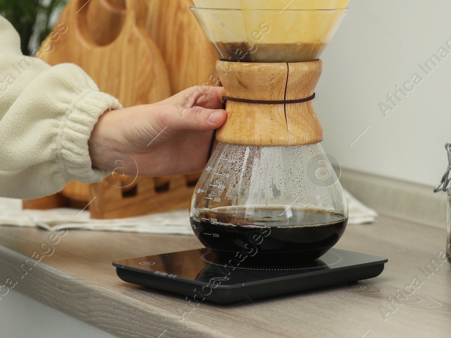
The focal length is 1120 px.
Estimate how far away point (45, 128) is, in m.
1.029
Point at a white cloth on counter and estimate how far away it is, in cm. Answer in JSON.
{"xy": [84, 221], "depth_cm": 119.2}
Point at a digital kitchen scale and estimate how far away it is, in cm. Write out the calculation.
Position in the image: (242, 275)
Edge pixels: (120, 277), (381, 270)
Apparent span = √((381 − 120)² + (277 − 270)²) = 261 px
Actual span ≈ 21.1 cm
Distance from the camera = focal length × actual span / apparent span = 1120 × 21.1 / 261 = 90.5 cm
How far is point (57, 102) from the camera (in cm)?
102.9
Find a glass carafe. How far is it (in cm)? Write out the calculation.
Position in the image: (269, 204)
Edge pixels: (192, 203), (345, 204)
Apparent span = √((345 − 192)² + (204 − 203)²) = 153 px
Actual span ≈ 12.4 cm
Distance from the camera = focal length × actual span / apparent span = 1120 × 12.4 / 153 = 90.8 cm
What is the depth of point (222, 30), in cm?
91.6
